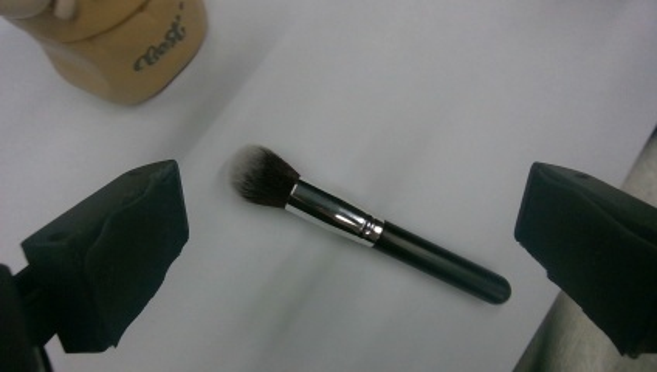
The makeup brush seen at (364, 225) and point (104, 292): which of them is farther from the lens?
makeup brush seen at (364, 225)
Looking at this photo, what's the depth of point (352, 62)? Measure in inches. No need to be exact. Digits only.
8
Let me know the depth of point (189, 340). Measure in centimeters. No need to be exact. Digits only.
17
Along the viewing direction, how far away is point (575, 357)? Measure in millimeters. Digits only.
187
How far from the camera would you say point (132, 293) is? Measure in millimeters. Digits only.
64
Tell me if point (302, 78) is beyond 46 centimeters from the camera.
no
